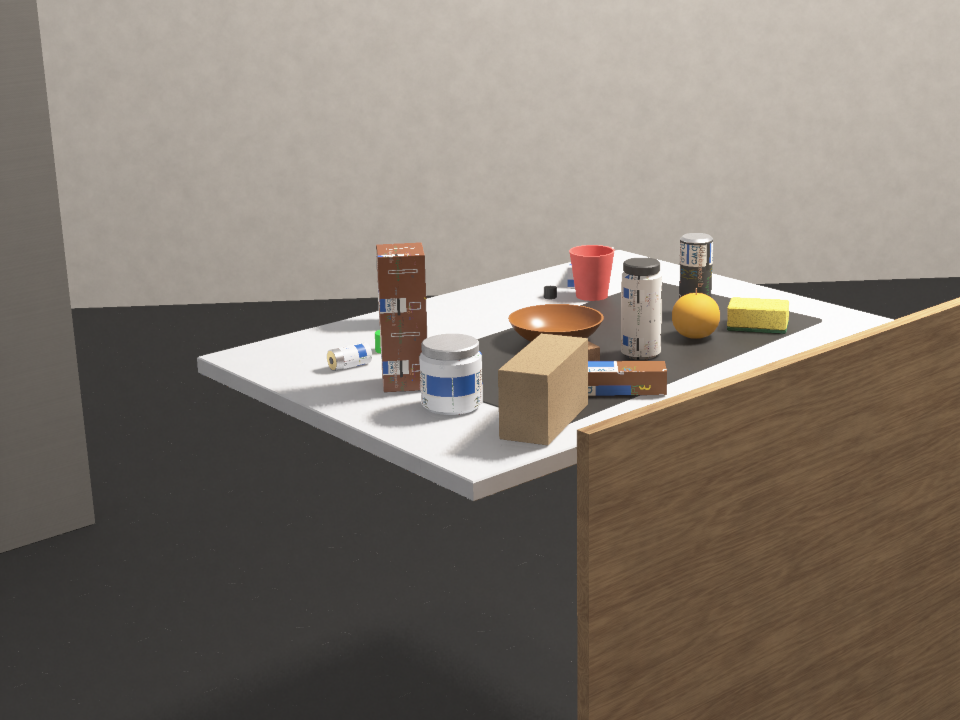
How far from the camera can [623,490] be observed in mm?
1780

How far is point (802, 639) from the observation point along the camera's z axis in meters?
2.091

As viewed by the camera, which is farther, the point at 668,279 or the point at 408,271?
the point at 668,279

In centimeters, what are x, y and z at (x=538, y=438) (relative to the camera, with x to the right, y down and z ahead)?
(7.7, 10.3, 203.0)

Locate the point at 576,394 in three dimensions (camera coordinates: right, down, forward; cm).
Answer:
(13.2, 4.7, 211.7)

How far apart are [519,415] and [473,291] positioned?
0.725 meters

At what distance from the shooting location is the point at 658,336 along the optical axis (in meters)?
2.343

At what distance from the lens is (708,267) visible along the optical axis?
8.231 ft

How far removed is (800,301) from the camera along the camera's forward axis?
2.624 meters

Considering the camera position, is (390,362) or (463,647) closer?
(390,362)

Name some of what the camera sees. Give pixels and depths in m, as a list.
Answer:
- jar (641,308): 2.316 m

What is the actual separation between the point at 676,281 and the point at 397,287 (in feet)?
2.417

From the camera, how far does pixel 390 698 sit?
3242 mm

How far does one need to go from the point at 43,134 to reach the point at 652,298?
2.001 meters

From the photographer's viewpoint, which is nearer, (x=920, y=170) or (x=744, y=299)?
(x=744, y=299)

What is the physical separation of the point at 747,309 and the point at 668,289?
0.270 meters

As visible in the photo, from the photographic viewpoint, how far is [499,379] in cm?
202.5

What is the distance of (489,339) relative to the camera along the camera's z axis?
2459mm
